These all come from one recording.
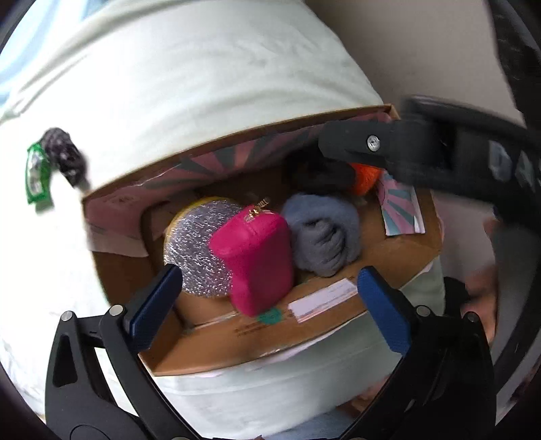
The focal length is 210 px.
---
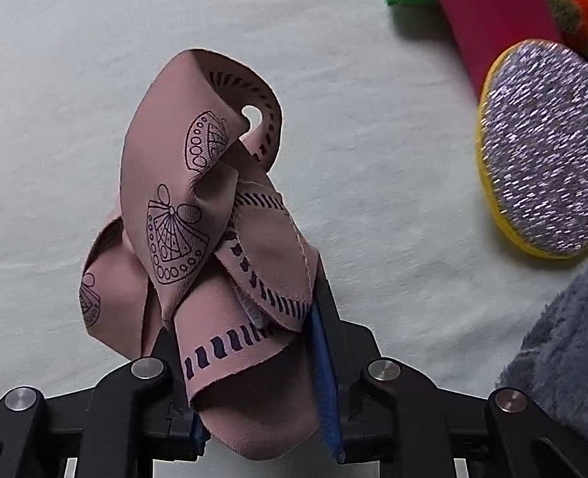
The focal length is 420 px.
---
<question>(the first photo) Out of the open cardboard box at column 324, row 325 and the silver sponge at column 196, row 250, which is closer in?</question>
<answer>The open cardboard box</answer>
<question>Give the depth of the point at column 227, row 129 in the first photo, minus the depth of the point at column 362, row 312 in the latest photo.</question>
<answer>0.043m</answer>
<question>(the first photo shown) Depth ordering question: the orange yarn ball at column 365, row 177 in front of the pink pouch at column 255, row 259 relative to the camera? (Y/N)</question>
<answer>N</answer>
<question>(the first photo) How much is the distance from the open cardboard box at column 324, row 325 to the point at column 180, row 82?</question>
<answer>Approx. 0.316m</answer>
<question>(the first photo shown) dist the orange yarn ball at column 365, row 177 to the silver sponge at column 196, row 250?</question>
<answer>Approx. 0.161m</answer>
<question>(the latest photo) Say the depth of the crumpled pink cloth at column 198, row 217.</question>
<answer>Approx. 0.083m</answer>
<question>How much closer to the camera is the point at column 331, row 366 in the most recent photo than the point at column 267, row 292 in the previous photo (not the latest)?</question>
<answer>0.082m</answer>
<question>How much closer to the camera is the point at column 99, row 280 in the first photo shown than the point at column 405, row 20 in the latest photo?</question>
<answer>0.123m</answer>
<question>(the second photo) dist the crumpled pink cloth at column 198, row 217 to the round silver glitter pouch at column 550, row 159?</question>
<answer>Approx. 0.176m</answer>
